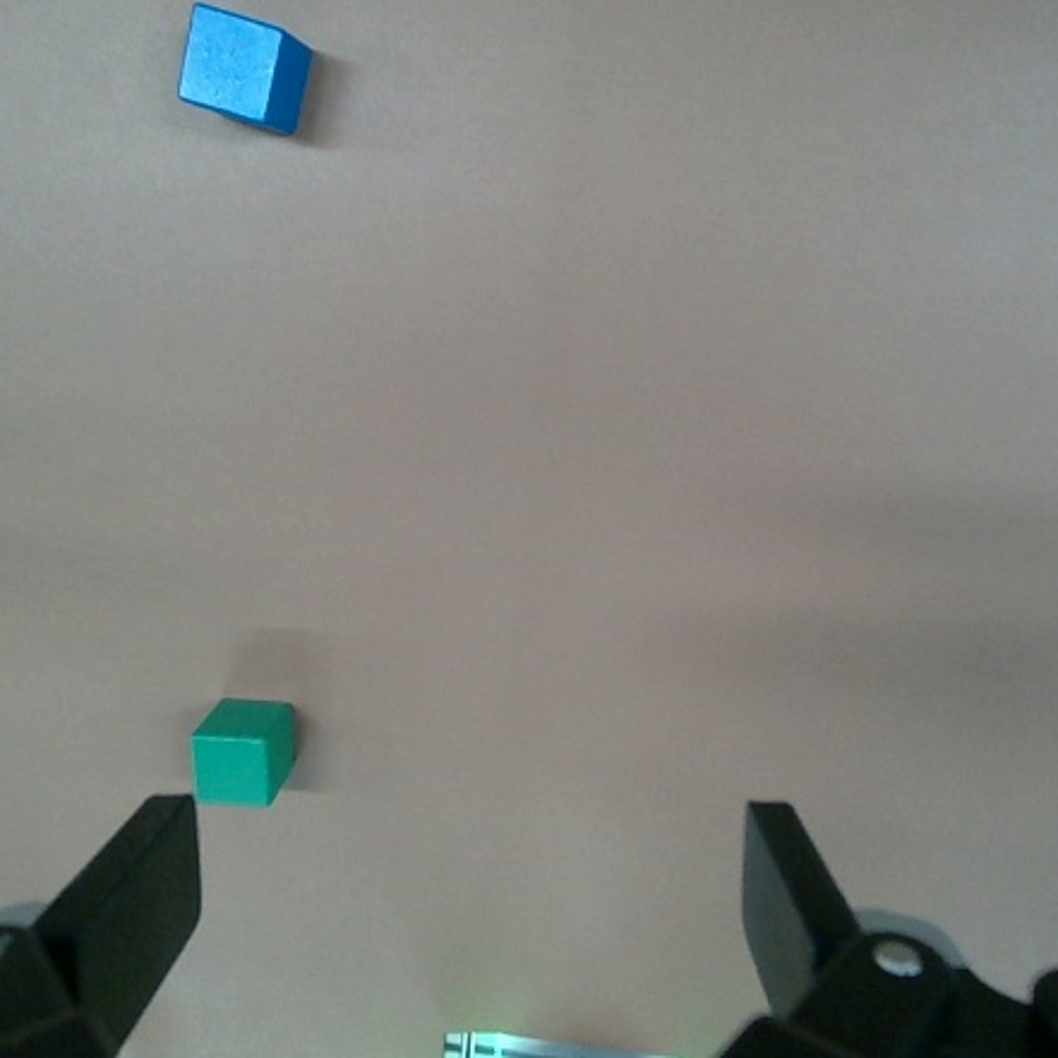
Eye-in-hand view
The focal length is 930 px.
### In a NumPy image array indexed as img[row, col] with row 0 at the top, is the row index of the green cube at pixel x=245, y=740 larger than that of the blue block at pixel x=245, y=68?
yes

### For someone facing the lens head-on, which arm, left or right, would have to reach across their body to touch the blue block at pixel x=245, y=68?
left

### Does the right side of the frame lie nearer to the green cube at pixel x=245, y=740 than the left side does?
no

